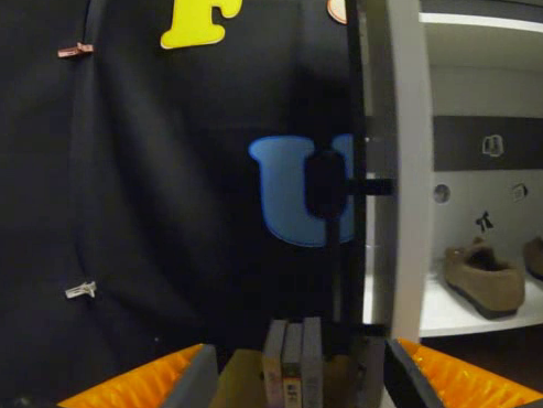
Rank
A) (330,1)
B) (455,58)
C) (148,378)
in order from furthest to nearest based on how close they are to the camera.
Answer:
(330,1), (455,58), (148,378)

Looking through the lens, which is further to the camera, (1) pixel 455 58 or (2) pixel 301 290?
(2) pixel 301 290

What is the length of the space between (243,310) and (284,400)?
413 mm

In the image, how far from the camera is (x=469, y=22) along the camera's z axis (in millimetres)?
351

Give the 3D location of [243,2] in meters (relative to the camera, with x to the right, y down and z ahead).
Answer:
(-0.084, -0.610, 0.803)

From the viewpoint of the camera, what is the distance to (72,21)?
0.743 meters

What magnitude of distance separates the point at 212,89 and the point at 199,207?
34.8 cm

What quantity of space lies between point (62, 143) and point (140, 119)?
223 millimetres

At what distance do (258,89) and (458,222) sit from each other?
0.591 m

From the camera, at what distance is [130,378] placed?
0.107 metres

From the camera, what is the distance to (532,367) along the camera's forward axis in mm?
450

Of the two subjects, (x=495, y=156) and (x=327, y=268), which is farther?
(x=327, y=268)

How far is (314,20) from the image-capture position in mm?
797

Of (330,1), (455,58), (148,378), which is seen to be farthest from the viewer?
(330,1)

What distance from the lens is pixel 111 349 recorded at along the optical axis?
34.95 inches

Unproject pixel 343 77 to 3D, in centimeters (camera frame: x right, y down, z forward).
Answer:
(17.7, -35.8, 81.6)

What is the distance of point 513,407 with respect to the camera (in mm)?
69

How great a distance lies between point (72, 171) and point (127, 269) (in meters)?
0.336

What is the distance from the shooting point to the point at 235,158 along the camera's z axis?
87.9 centimetres

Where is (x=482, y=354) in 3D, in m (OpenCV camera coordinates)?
(0.404, 0.345, 0.540)

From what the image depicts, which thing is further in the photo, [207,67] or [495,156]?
[207,67]

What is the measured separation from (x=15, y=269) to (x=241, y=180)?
612 millimetres

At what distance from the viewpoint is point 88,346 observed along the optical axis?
2.626 feet
